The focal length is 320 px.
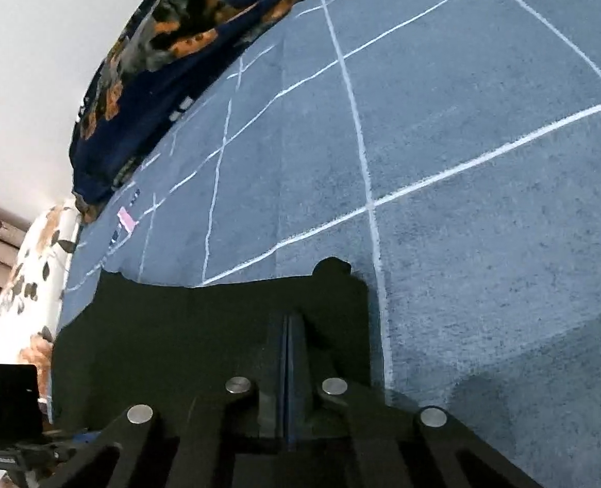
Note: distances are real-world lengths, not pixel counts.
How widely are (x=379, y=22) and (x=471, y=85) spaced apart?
10.7 cm

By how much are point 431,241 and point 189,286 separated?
0.17m

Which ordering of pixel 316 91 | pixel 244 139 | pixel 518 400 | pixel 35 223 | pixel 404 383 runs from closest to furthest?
pixel 518 400, pixel 404 383, pixel 316 91, pixel 244 139, pixel 35 223

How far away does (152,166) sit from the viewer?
409 mm

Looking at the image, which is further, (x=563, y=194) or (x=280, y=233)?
(x=280, y=233)

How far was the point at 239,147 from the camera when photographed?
0.24 m

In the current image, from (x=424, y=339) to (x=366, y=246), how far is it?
46 mm

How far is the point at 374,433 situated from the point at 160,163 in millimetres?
408

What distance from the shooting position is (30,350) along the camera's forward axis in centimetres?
56.7

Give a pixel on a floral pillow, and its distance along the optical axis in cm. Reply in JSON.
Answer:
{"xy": [32, 293], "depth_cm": 63.4}

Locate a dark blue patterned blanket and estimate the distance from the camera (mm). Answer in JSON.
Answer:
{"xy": [217, 10], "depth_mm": 297}

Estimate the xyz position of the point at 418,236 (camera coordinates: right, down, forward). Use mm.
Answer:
(44, -3, 114)

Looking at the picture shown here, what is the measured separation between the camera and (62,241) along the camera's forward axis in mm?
681

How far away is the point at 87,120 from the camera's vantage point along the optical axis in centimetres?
46.8

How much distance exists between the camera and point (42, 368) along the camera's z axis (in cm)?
55.8

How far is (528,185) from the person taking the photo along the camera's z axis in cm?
8.9

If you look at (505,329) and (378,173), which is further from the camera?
(378,173)

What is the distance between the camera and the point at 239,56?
1.122 ft

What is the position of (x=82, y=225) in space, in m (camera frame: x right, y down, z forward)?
(-0.588, -0.049, 0.713)
